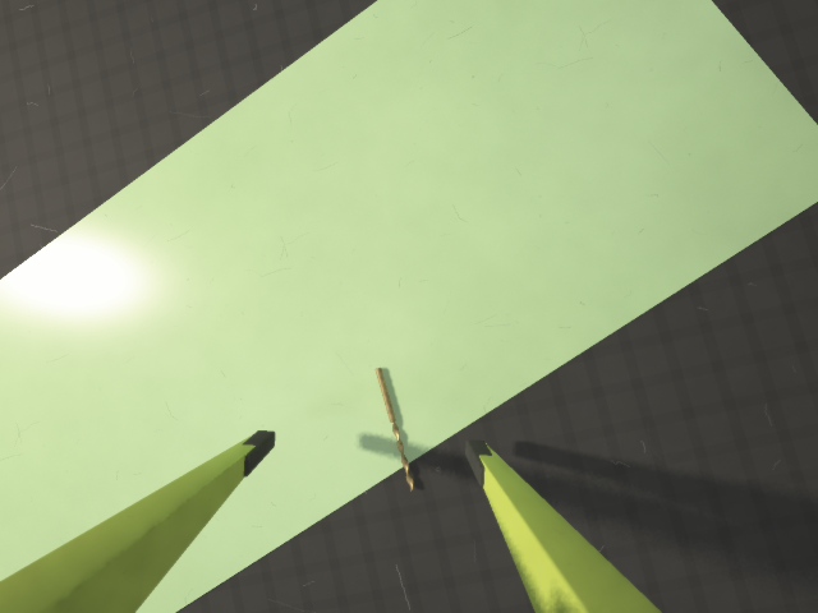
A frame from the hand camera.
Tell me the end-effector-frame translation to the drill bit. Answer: right 0.4 inches, up 0.1 inches and forward 0.7 inches
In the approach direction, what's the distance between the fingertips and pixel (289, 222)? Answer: ~1.2 inches
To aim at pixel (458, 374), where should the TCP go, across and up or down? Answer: right 1.6 inches and up 1.1 inches
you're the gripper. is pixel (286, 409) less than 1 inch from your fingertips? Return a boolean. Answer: false
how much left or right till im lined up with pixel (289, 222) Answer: left 1.8 inches
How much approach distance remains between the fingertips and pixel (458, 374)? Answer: ~0.6 inches
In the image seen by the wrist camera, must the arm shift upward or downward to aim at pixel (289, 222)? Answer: up
